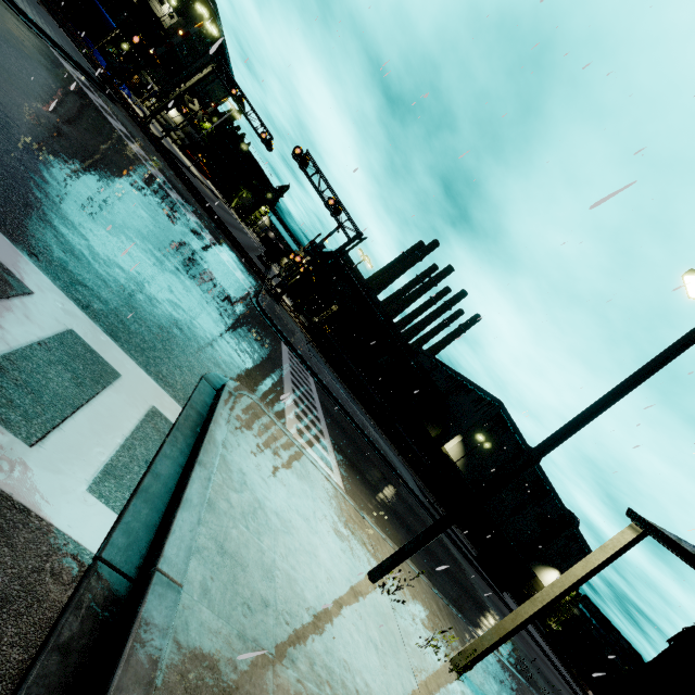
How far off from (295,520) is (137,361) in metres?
3.63

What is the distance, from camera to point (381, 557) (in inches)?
336

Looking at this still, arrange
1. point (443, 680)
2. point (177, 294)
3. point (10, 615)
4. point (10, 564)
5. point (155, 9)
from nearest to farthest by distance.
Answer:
point (10, 615)
point (10, 564)
point (443, 680)
point (177, 294)
point (155, 9)

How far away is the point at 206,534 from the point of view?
3791 millimetres

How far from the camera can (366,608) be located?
6000mm

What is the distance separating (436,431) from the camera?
174 feet

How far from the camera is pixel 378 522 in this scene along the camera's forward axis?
11.6 meters

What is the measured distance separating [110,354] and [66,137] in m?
8.75

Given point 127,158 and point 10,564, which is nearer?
point 10,564

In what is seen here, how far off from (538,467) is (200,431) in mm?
62360

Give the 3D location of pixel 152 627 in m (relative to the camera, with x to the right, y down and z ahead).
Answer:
(-1.46, 2.10, 2.61)

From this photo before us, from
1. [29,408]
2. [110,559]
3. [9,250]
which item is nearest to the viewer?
[110,559]

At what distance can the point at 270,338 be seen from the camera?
16781 mm

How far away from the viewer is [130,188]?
39.7ft

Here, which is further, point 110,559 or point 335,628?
point 335,628

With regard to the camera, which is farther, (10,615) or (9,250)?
(9,250)

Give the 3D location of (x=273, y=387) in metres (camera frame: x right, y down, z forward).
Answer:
(-2.41, 1.29, 11.27)

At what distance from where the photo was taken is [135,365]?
5230 millimetres

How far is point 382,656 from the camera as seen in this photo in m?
5.41

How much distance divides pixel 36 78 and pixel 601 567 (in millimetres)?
20492

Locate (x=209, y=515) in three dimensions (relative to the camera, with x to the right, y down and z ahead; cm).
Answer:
(-161, 195, 403)

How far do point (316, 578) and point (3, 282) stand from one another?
560cm

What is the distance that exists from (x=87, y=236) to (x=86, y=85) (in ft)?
60.9
